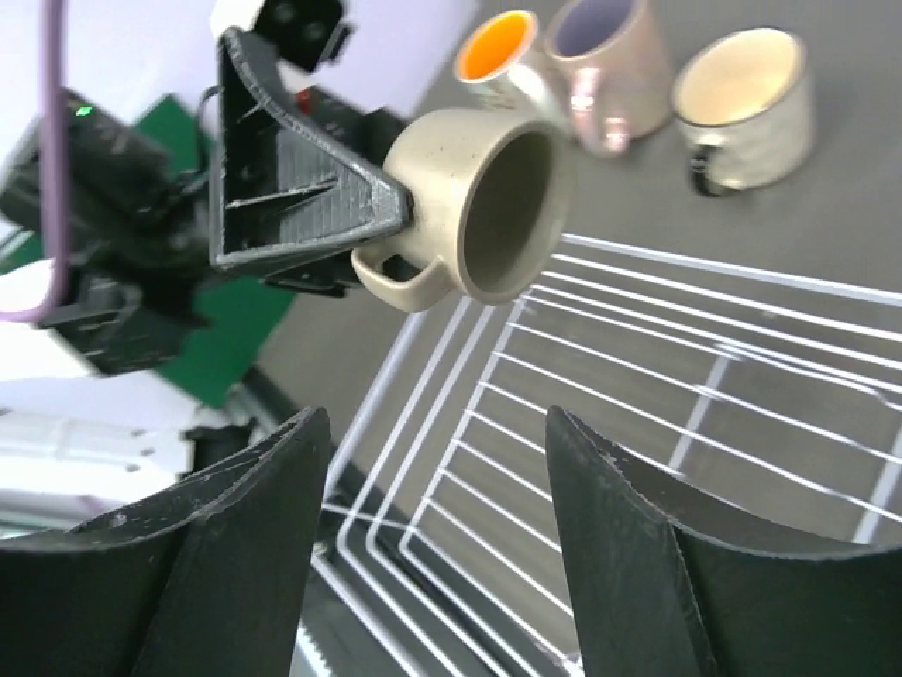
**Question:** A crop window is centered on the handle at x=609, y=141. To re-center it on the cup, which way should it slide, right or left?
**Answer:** left

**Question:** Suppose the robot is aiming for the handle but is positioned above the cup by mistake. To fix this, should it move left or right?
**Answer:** right

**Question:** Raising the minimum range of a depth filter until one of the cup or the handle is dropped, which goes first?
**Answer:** the cup

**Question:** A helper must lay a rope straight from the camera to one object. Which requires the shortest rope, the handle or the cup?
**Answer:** the cup

